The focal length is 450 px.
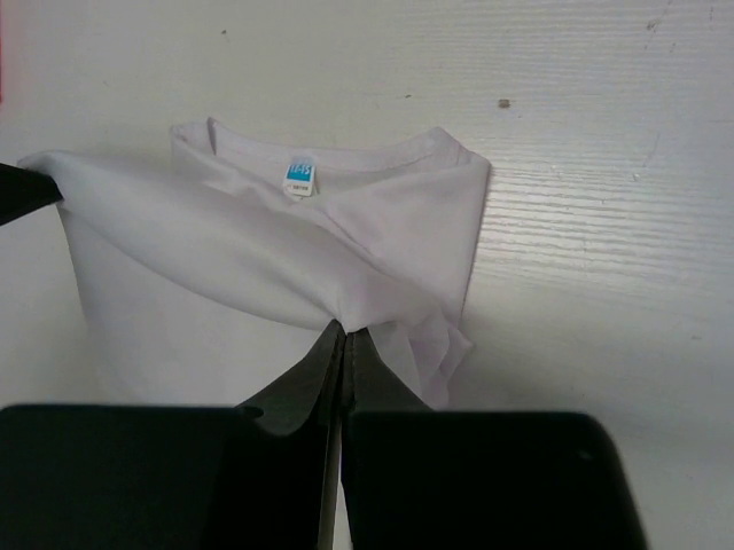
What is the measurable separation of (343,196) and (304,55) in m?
0.100

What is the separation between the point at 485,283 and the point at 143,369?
211mm

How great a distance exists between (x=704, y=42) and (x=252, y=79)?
10.04 inches

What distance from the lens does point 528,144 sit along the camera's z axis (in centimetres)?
23.4

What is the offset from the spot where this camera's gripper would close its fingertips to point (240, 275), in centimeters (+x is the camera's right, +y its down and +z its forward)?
(-4.9, -1.9, 4.5)

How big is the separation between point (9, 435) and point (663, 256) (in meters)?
0.243

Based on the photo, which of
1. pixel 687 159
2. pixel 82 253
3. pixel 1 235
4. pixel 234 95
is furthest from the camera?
pixel 1 235

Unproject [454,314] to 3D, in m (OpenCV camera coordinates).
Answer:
(0.048, 0.018, 0.248)

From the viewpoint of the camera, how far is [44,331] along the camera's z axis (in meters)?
0.398

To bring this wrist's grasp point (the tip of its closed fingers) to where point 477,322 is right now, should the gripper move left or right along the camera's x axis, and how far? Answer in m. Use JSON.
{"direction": "right", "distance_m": 0.066}

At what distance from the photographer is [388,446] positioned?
3.2 centimetres

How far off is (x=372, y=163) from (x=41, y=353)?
35.0 centimetres

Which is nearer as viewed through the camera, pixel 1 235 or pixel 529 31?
pixel 529 31

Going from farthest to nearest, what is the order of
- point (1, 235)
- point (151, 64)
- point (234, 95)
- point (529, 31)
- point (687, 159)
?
point (1, 235), point (151, 64), point (234, 95), point (529, 31), point (687, 159)

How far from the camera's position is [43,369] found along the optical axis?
0.399 m

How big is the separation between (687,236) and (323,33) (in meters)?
0.235

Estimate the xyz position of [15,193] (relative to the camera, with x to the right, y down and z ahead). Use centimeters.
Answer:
(-18.0, -4.5, 22.7)

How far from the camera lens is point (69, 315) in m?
0.384

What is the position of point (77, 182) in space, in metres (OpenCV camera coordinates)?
(-0.153, -0.052, 0.234)

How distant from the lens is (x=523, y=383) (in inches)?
9.22

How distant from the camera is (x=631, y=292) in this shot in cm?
21.4

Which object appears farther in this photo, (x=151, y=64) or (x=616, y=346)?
(x=151, y=64)

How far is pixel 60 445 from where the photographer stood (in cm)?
3.2

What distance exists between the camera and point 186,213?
0.207 meters

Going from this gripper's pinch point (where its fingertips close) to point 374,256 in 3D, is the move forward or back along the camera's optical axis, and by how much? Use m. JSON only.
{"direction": "forward", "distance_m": 0.114}

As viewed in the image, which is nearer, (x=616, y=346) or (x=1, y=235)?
(x=616, y=346)

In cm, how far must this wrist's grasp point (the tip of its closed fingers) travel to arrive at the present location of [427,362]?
8.5
